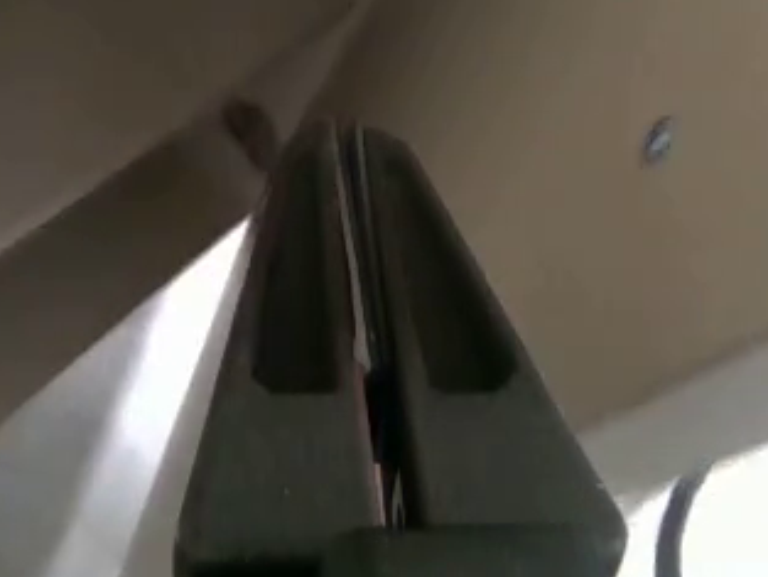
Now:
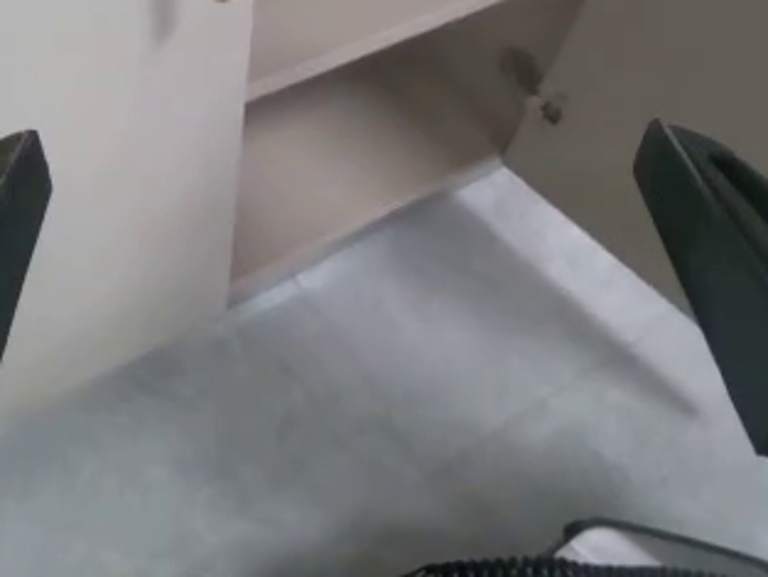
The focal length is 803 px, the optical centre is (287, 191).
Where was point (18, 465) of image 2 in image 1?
out of view
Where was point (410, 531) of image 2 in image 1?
out of view
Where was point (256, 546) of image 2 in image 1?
out of view
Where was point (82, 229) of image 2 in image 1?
out of view
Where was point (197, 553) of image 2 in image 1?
out of view
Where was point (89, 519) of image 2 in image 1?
out of view
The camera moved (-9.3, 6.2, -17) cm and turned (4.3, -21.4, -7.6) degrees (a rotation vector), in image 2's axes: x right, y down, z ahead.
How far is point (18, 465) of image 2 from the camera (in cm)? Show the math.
Match in image 1: out of view, so can't triangulate
Depth by eye ≈ 79.2 cm
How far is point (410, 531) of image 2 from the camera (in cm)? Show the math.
Match in image 1: out of view, so can't triangulate
Depth by eye ≈ 80.7 cm
